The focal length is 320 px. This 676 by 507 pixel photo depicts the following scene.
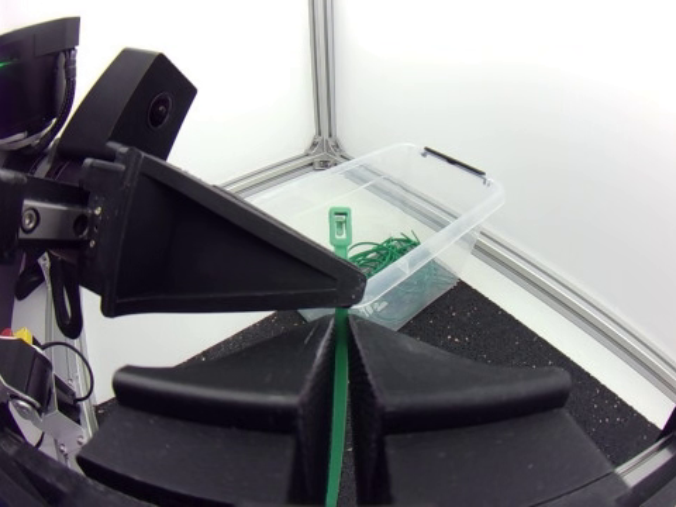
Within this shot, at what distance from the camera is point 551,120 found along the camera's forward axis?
36.4 centimetres

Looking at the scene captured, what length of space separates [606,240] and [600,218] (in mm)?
36

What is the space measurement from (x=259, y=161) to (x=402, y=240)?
1.383ft

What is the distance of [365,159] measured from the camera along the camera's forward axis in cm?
43.6

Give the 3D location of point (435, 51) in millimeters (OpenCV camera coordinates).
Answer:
(171, -352, 461)

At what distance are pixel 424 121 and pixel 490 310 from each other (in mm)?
368

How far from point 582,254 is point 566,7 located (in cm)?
38.0

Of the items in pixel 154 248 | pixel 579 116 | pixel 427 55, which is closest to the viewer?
pixel 154 248

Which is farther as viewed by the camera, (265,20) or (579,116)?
(265,20)

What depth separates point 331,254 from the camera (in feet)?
0.36

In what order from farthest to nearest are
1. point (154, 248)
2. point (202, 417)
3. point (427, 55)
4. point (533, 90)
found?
point (427, 55) → point (533, 90) → point (154, 248) → point (202, 417)

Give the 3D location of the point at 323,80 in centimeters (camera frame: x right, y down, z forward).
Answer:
(-3.7, -41.4, 69.1)

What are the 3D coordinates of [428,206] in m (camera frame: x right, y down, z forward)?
(0.146, -0.075, 0.497)

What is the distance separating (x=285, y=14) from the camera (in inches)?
22.24

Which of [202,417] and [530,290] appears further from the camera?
[530,290]

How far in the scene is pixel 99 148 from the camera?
9.5cm

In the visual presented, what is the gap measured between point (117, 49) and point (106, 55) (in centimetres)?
2.5

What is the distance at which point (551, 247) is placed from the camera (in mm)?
457

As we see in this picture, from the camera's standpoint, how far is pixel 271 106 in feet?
2.25

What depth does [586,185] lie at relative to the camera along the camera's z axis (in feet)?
1.18

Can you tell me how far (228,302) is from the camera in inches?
4.09

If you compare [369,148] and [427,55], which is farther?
[369,148]

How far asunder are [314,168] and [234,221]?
29.39 inches
